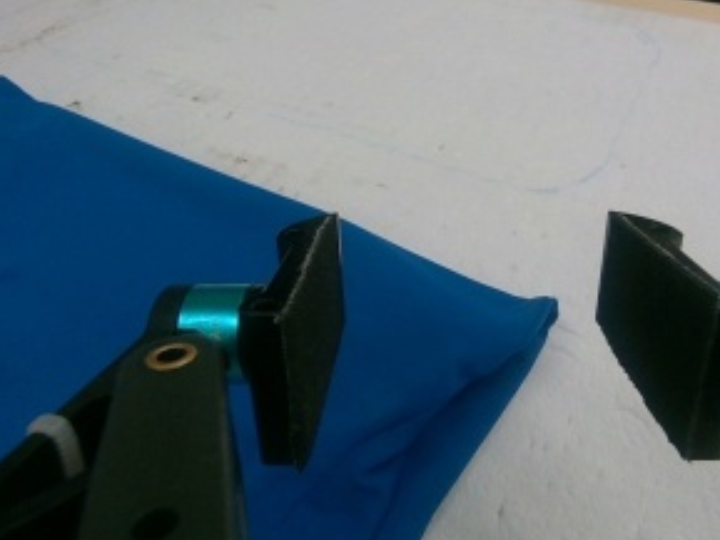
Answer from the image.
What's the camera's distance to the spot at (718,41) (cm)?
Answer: Roughly 29.8 centimeters from the viewpoint.
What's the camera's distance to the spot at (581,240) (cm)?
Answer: Roughly 21.2 centimeters from the viewpoint.
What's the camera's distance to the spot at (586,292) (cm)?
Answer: Roughly 19.5 centimeters from the viewpoint.
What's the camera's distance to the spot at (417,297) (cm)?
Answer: Roughly 19.4 centimeters from the viewpoint.
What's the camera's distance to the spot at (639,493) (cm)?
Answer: Roughly 14.8 centimeters from the viewpoint.
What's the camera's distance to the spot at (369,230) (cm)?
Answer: Roughly 23.3 centimeters from the viewpoint.
